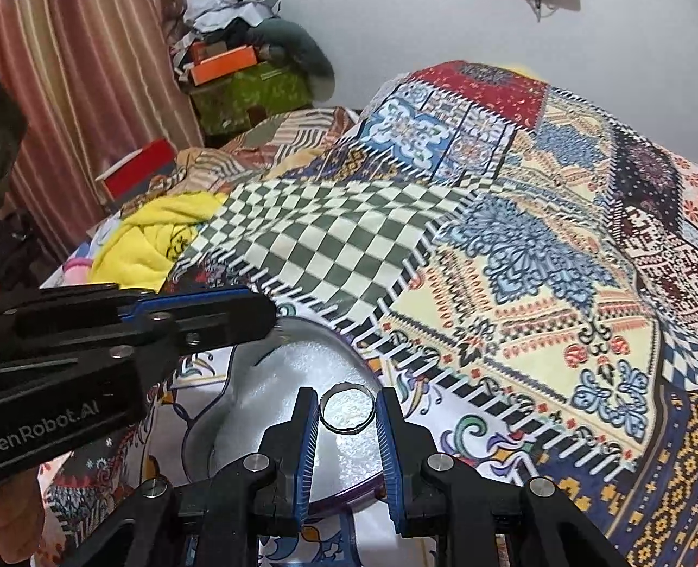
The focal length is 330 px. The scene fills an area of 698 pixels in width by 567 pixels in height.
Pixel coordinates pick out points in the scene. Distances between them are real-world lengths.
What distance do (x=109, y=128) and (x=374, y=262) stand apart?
1748mm

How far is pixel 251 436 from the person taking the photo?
0.139 metres

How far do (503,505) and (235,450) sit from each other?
120mm

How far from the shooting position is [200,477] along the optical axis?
119 millimetres

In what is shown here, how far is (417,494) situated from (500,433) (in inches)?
3.86

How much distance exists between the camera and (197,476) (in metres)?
0.119

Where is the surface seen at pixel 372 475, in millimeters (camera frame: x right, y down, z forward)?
(9, 73, 114)

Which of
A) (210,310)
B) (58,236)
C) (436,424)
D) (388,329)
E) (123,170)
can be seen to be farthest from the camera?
(58,236)

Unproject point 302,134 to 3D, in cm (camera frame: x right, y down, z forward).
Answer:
(-13.1, -43.5, 90.1)

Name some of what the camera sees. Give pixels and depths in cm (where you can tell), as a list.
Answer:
- heart-shaped dish [292, 370]: 16.2 cm
- plain ring [347, 407]
- patchwork bedspread [542, 262]: 18.4 cm

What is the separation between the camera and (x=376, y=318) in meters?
0.196

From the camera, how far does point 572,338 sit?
0.491ft

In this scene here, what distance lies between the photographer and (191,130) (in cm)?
148.3

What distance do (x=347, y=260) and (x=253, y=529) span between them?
18.1 cm

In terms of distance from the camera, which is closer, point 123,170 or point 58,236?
point 123,170

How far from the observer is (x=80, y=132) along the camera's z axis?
110.2 cm

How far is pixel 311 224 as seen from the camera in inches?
9.07

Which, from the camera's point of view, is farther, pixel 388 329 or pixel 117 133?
pixel 117 133
